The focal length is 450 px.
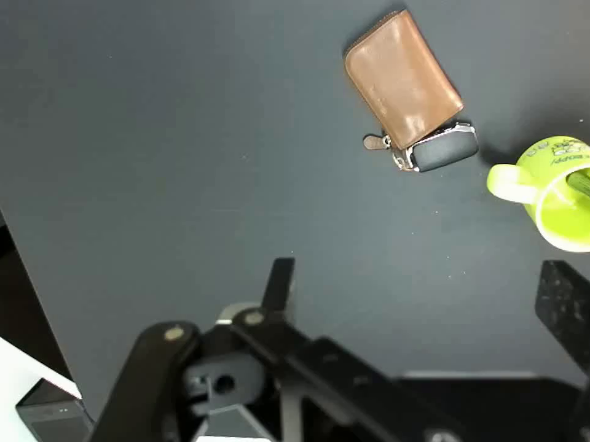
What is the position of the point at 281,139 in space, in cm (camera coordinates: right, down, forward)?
(-1.4, -9.1, 50.4)

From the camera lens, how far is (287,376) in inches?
3.64

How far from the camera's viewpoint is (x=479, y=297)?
0.55m

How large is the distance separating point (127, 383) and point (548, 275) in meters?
0.13

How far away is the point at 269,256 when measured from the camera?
57.4 centimetres

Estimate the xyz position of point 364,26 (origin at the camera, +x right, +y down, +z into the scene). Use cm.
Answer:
(6.8, -19.1, 43.8)

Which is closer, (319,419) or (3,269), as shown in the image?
(319,419)

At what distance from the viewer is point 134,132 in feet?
1.75

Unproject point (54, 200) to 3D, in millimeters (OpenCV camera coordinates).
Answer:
(-299, -26, 595)

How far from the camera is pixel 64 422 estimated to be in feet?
3.25

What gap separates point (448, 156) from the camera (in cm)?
46.7

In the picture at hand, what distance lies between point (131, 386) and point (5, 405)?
3.745ft

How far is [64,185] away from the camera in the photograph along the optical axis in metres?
0.58

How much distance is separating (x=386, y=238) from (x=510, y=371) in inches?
10.32

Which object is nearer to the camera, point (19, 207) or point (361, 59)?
point (361, 59)

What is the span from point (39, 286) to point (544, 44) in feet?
2.29

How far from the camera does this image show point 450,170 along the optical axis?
0.48m

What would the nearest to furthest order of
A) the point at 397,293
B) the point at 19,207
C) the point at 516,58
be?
the point at 516,58 < the point at 397,293 < the point at 19,207

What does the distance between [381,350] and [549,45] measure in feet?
1.37

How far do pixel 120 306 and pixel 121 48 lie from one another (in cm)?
34.8

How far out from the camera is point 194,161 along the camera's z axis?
53.6 cm

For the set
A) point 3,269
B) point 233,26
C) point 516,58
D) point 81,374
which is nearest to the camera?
point 516,58

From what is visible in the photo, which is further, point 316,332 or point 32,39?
point 316,332
